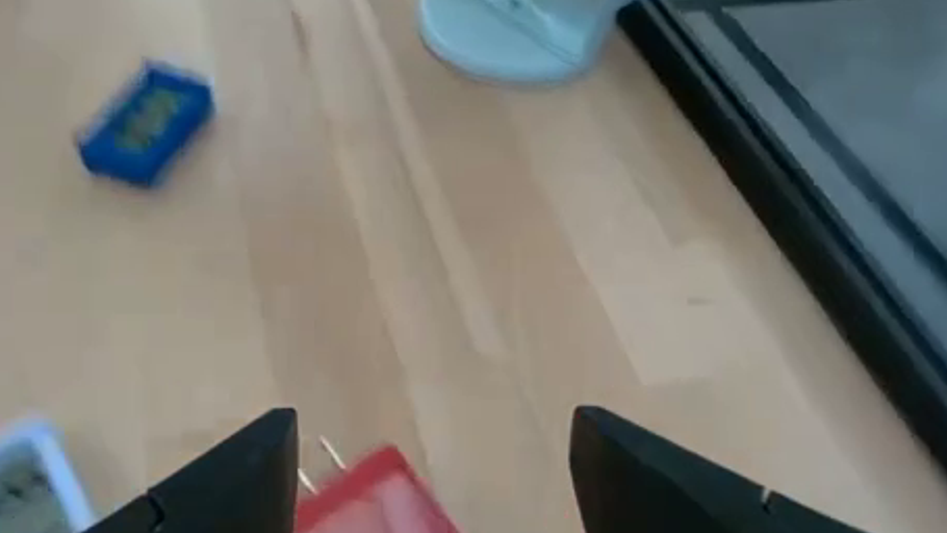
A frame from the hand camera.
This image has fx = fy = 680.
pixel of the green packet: No green packet visible.
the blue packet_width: 4.0 centimetres.
